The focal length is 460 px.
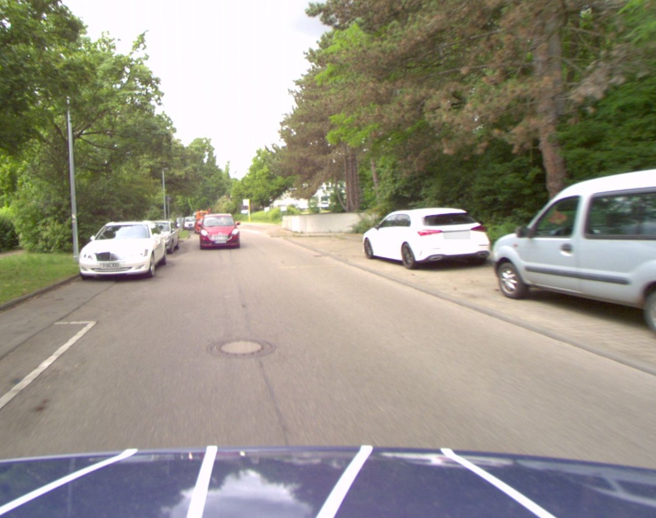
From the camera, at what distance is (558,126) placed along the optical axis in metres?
14.2

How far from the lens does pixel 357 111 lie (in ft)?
51.7

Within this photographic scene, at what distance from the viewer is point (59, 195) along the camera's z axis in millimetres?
16086

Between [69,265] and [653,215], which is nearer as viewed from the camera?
[653,215]

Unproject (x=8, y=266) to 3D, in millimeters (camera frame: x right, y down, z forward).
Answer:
(-9410, 319, 11750)

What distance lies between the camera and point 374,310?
828 cm

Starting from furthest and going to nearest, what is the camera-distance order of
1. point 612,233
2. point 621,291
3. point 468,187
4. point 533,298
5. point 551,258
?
point 468,187 → point 533,298 → point 551,258 → point 612,233 → point 621,291

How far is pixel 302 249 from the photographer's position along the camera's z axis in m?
20.7

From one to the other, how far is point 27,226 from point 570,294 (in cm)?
1738

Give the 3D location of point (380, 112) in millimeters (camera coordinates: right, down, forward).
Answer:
(1395, -4326, 13943)

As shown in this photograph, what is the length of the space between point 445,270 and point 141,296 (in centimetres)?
753

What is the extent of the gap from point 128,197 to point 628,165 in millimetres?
21101

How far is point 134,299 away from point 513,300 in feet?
21.8

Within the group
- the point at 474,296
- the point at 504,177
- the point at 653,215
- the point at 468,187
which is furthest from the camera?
the point at 468,187

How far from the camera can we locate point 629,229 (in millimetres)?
6356

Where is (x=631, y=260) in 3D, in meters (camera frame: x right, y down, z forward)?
(3.11, -0.02, 5.94)

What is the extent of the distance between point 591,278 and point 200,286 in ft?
23.5

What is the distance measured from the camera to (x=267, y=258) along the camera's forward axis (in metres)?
17.3

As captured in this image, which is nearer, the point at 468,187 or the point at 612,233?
the point at 612,233

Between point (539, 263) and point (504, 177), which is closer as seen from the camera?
point (539, 263)

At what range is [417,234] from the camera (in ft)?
37.8

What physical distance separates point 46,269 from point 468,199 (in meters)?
14.3

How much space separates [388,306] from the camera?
8655 mm
